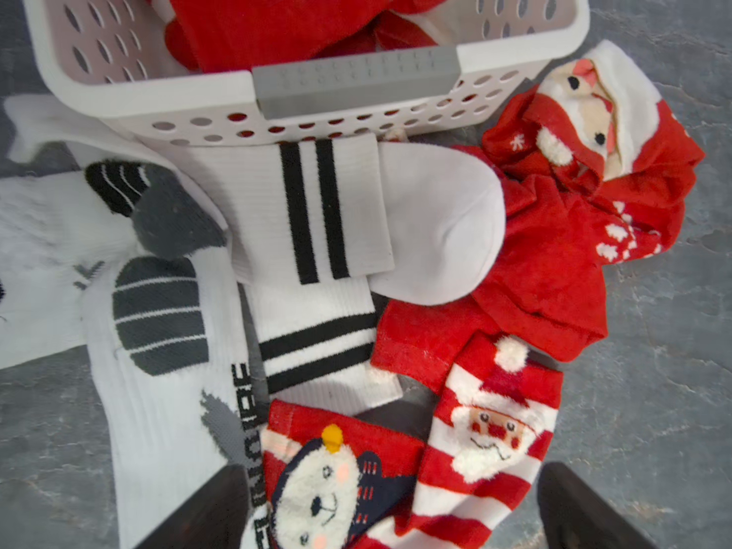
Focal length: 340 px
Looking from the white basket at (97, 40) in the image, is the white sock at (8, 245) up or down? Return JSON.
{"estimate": "down"}

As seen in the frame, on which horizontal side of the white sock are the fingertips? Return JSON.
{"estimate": "right"}

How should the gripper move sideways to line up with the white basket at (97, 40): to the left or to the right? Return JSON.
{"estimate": "left"}

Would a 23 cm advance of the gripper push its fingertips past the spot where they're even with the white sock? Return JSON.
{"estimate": true}

